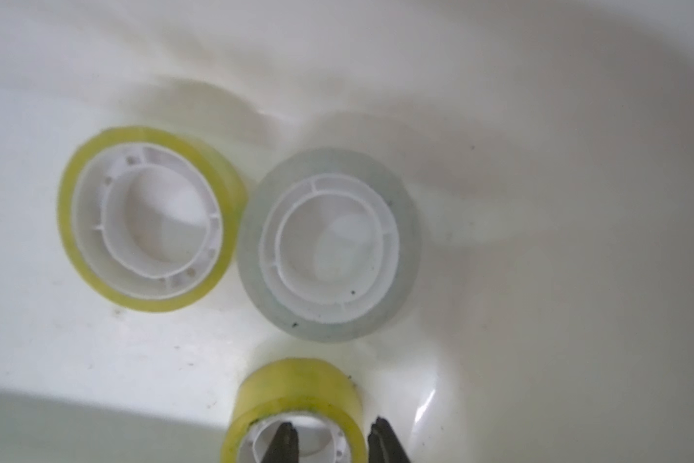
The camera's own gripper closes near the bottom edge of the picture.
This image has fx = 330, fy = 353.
in the cam frame, jaws up or down toward the yellow tape roll @ <150, 283> Answer: up
How far sideways must you move the gripper to be aligned with the yellow tape roll @ <150, 283>? Don't use digits. Answer: five centimetres to the left
Depth reading at the yellow tape roll @ <150, 283>? Don't use digits. Answer: eight centimetres
